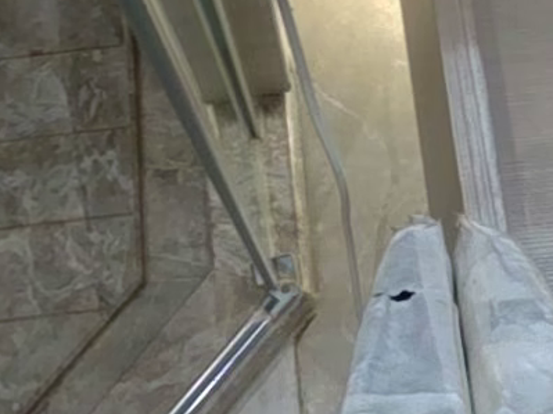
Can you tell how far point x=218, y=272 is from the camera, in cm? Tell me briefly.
In this image, the depth of point x=218, y=272 is roughly 70.3cm.
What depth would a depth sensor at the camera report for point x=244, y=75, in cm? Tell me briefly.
The distance from the camera to point x=244, y=75 is 69.1cm.
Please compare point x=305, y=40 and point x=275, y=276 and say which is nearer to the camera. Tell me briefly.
Measured from the camera, the closer of point x=305, y=40 and point x=275, y=276 is point x=275, y=276.
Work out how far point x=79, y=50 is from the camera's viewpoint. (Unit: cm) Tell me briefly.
Point x=79, y=50 lies at roughly 79.8cm from the camera.
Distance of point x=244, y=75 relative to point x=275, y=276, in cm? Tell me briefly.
Point x=244, y=75 lies at a distance from point x=275, y=276 of about 15.3cm.
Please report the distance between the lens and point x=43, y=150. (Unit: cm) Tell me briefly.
Point x=43, y=150 sits 76.7cm from the camera.
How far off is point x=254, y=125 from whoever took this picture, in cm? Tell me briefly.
Along the camera's viewing axis, point x=254, y=125 is 73.0cm out.
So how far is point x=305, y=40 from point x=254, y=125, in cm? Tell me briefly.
Point x=254, y=125 lies at a distance from point x=305, y=40 of about 11.1cm.
